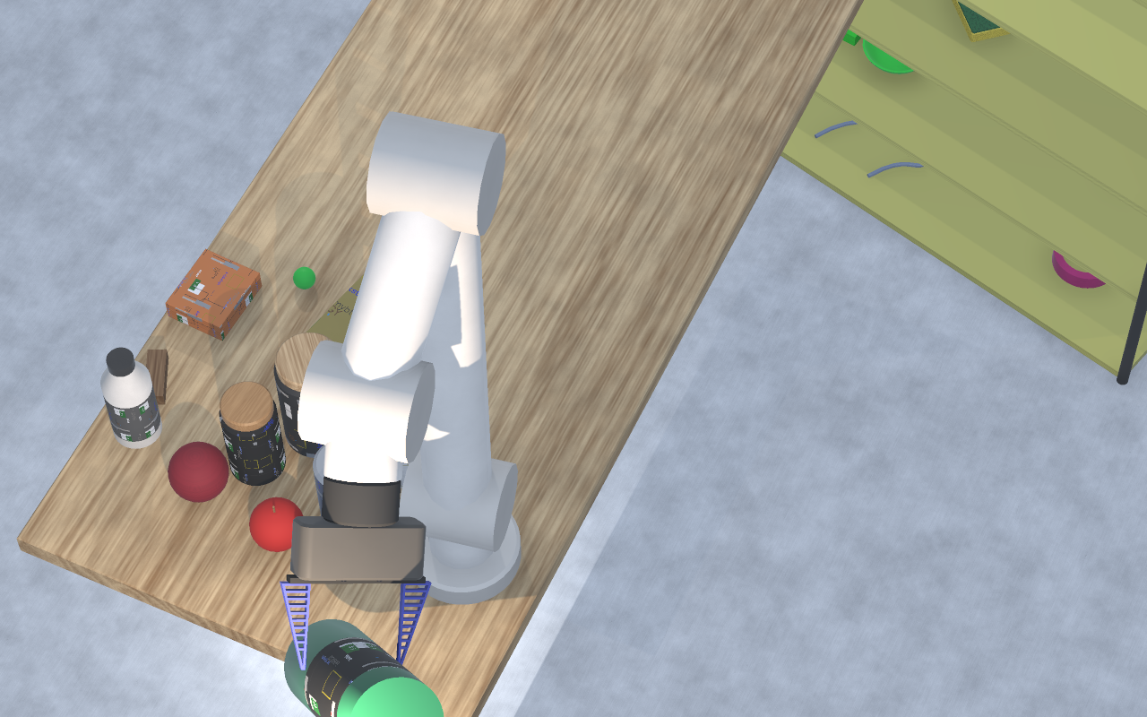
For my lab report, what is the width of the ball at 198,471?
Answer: 7 centimetres wide.
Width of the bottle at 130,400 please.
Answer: 5 centimetres wide.
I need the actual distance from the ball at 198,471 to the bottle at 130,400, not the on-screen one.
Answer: Close to 11 centimetres.
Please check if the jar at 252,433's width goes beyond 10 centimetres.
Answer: Nope
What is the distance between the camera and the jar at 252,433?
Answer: It's 312 centimetres away.
